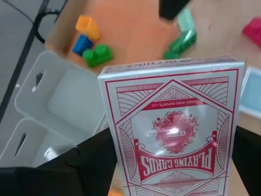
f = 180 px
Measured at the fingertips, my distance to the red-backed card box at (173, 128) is 2 cm.
